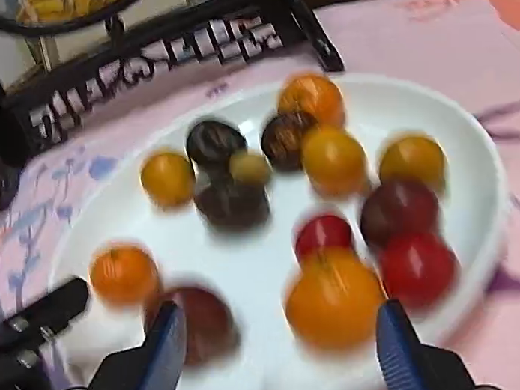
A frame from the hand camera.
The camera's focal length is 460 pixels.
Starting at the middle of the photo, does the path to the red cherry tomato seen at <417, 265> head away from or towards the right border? towards
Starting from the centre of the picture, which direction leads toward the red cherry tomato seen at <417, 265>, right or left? right
